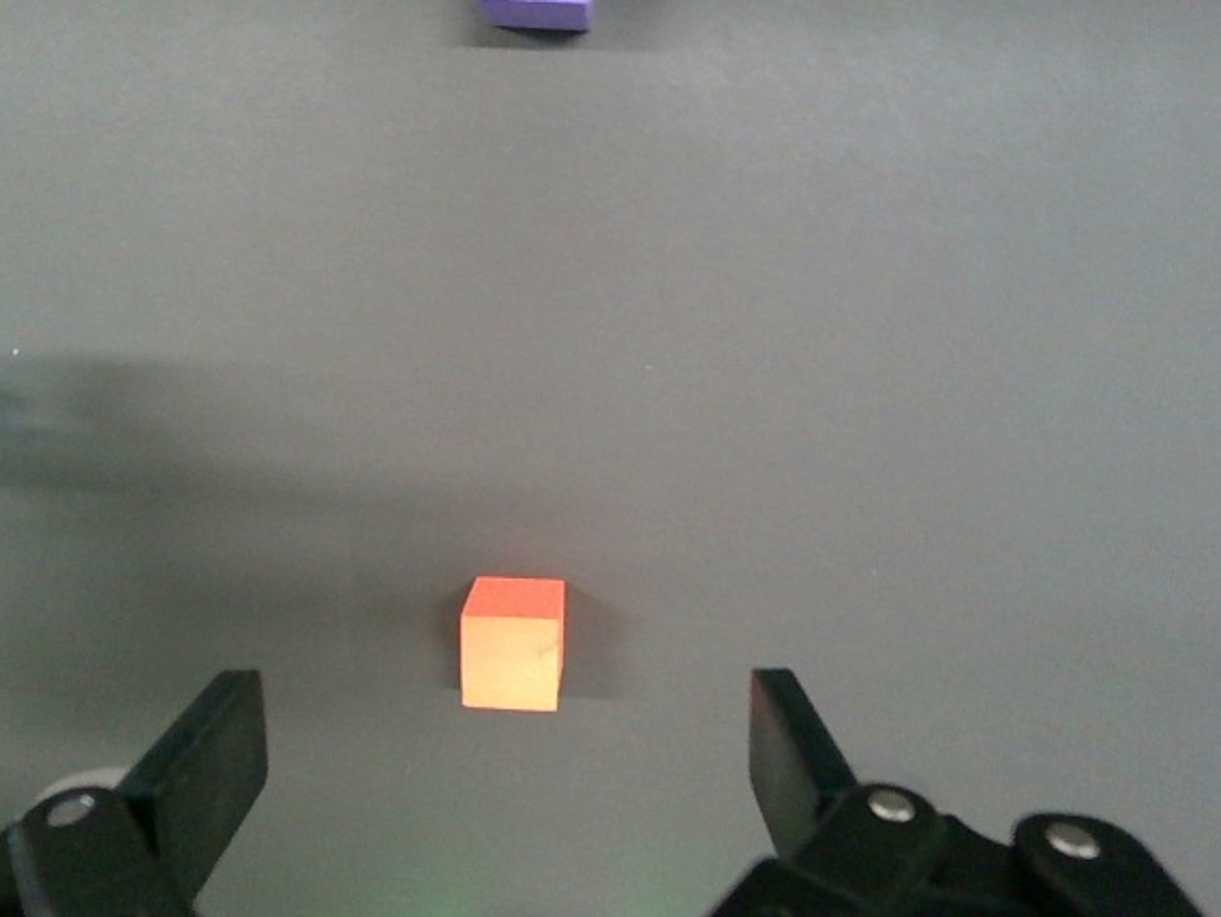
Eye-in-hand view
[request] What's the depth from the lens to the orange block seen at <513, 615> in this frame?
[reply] 51.3 centimeters.
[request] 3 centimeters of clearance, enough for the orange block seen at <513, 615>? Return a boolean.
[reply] False
